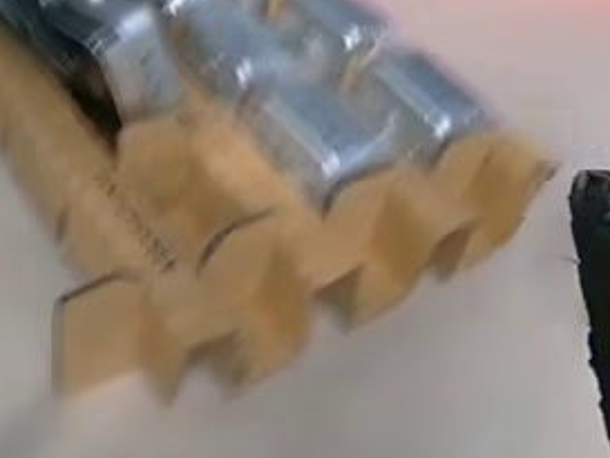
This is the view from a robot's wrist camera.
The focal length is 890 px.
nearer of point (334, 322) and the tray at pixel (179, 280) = the tray at pixel (179, 280)
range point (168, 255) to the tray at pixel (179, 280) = 0.4in
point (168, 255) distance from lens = 9.8in
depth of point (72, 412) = 9.7in
